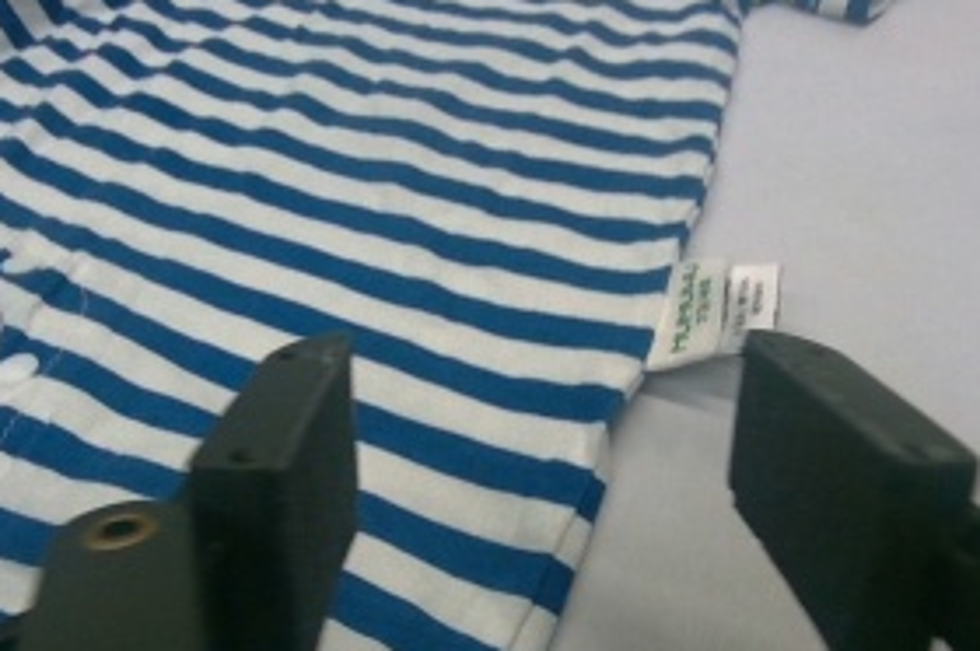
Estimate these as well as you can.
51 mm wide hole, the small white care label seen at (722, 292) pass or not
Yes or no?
yes
